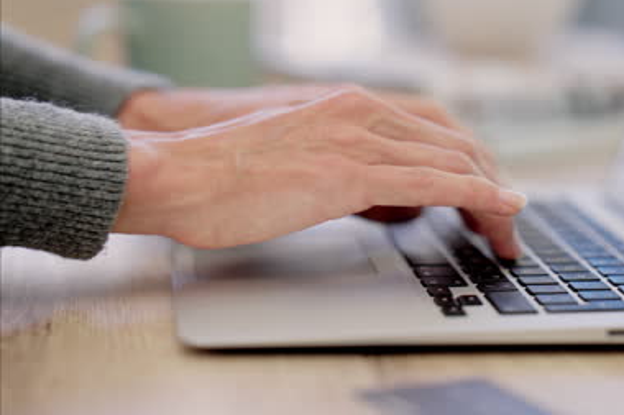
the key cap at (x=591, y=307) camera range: 44 cm.
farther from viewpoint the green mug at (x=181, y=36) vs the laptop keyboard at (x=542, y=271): The green mug.
